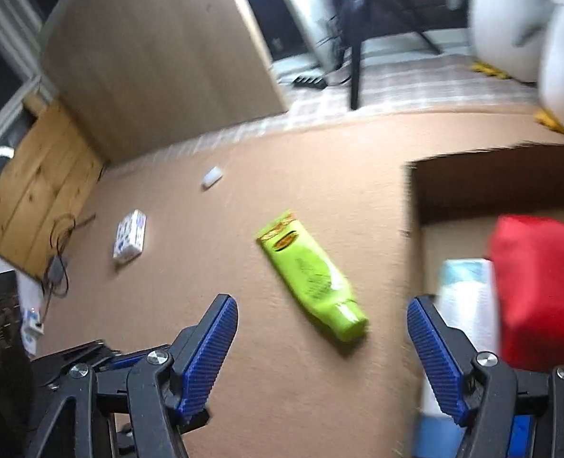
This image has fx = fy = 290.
What's the distance to the red pouch from the camera position? It may not be in the frame, in which case answer missing. -> Roughly 110 mm.
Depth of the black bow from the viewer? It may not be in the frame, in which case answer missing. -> missing
At which pixel can you see a green tube, and how far away, in mm? It may not be in the frame, in which case answer missing. -> 313,278, 246 mm
Need depth of the point at 219,95 from the camera. -> Roughly 441 mm.
